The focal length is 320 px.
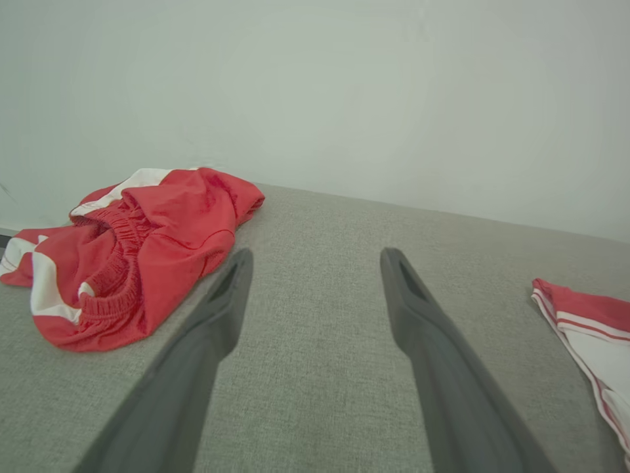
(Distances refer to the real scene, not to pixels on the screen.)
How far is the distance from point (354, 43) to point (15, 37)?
629 mm

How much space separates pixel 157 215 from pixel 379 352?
223mm

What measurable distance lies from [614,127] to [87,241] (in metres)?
0.80

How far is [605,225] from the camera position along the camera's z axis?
0.62 metres

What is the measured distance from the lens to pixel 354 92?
22.19 inches

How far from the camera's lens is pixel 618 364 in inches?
9.19

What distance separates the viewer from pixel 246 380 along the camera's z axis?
19.9 cm

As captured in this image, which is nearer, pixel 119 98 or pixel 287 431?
pixel 287 431

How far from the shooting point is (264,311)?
0.24 meters

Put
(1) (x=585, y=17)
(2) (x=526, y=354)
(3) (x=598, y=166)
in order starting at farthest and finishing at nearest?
1. (3) (x=598, y=166)
2. (1) (x=585, y=17)
3. (2) (x=526, y=354)

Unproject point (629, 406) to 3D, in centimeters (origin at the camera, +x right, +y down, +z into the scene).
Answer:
(22.1, 11.9, 20.5)

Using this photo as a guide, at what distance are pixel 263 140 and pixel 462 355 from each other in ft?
1.96

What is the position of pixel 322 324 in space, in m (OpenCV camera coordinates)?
(0.006, 0.068, 0.239)

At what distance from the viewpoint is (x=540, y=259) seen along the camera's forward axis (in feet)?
1.18

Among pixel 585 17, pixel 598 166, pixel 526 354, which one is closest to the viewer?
pixel 526 354

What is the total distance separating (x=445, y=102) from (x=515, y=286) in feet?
1.25

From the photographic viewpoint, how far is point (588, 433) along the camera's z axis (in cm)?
18.9

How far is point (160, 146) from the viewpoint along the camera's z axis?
63.6 cm

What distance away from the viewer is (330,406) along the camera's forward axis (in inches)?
7.50

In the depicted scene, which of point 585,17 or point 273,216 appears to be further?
point 585,17

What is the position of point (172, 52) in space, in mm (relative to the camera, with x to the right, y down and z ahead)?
(-250, -323, 560)

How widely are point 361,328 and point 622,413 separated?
187mm

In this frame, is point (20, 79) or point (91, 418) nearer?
point (91, 418)
